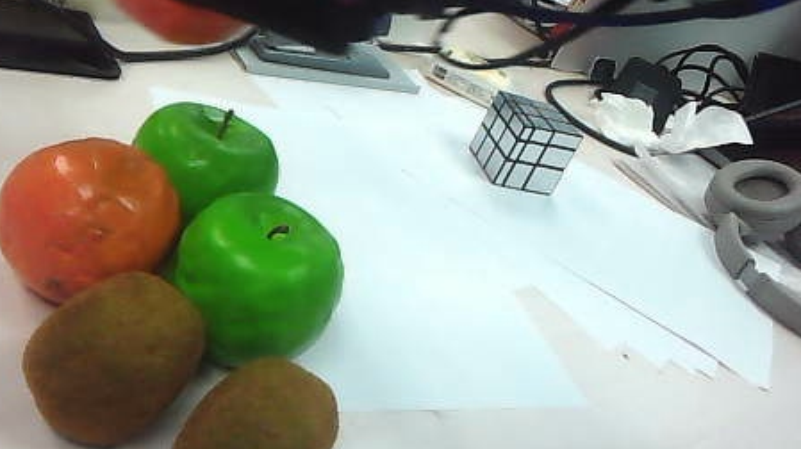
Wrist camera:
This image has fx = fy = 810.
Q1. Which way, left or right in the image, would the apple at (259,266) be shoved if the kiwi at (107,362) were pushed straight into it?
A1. right

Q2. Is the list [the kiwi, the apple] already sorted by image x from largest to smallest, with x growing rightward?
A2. no

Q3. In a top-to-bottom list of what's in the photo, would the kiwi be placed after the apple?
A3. yes

